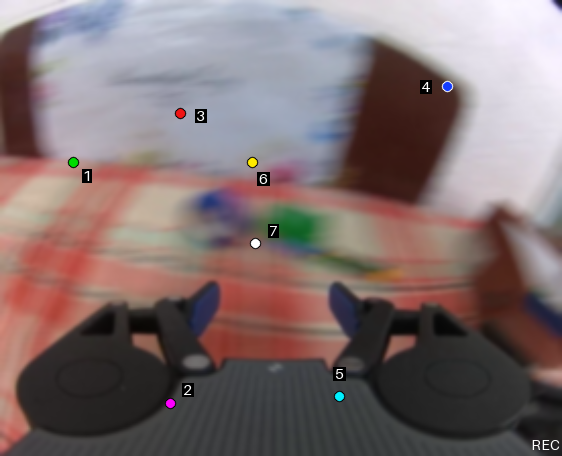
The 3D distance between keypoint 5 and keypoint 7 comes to 0.221 m.
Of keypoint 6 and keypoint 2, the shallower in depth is keypoint 2.
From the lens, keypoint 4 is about 0.289 m away.
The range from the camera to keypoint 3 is 0.305 m.
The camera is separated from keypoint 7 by 0.267 m.
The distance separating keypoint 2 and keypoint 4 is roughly 0.453 m.
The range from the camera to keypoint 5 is 0.049 m.
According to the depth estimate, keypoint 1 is 0.317 m from the camera.
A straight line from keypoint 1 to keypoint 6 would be 0.289 m long.
